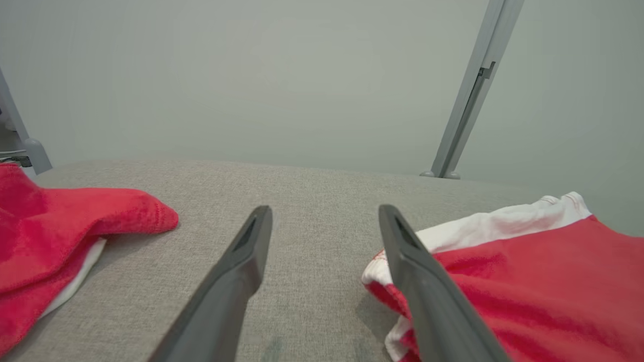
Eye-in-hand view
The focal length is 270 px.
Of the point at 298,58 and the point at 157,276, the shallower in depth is the point at 157,276.
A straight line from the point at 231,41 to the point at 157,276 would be forty-nine centimetres long.
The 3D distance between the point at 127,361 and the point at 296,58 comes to fifty-four centimetres.
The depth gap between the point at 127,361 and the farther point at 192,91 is forty-four centimetres.
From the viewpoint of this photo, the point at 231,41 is fifty-three centimetres away.
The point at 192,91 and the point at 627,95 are ninety-eight centimetres apart.
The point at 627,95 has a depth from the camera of fifty-seven centimetres.
